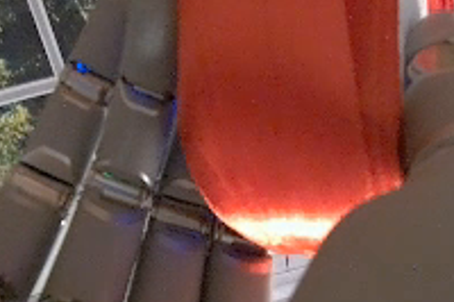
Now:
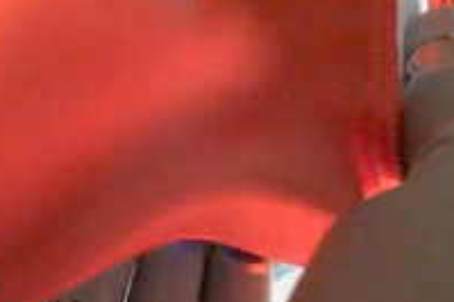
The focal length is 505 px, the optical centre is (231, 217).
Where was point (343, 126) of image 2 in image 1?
moved
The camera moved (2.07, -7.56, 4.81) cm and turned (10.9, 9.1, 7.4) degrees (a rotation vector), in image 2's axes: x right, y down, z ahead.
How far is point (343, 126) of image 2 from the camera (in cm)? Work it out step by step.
In image 1: it moved, so can't triangulate
Estimated depth: about 9.0 cm
